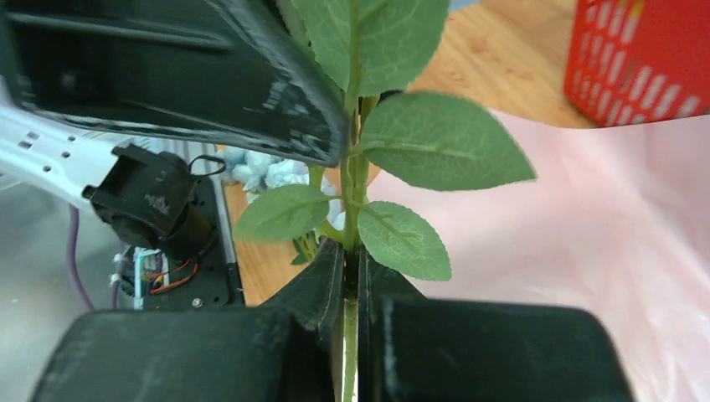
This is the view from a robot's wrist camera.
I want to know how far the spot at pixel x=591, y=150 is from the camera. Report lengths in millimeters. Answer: Close to 408 mm.
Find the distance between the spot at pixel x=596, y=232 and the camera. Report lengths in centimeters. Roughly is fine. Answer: 36 cm.
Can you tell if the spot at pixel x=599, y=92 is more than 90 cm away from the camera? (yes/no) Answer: No
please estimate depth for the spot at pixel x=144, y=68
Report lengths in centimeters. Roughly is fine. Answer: Roughly 9 cm.
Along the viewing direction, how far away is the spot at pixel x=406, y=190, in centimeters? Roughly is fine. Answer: Maybe 44 cm.
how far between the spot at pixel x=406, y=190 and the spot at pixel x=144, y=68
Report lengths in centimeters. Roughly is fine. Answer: approx 37 cm
